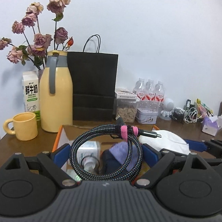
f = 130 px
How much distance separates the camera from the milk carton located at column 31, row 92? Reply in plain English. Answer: The depth of the milk carton located at column 31, row 92 is 479 millimetres.
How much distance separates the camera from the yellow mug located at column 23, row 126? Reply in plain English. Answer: The depth of the yellow mug located at column 23, row 126 is 356 millimetres.
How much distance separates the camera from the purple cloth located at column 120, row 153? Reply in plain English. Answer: The depth of the purple cloth located at column 120, row 153 is 290 millimetres.
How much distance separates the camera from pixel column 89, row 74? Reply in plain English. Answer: The depth of pixel column 89, row 74 is 563 millimetres.
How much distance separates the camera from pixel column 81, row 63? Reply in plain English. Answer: The depth of pixel column 81, row 63 is 544 millimetres.
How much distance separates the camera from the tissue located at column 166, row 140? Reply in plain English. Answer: The depth of the tissue located at column 166, row 140 is 216 millimetres.
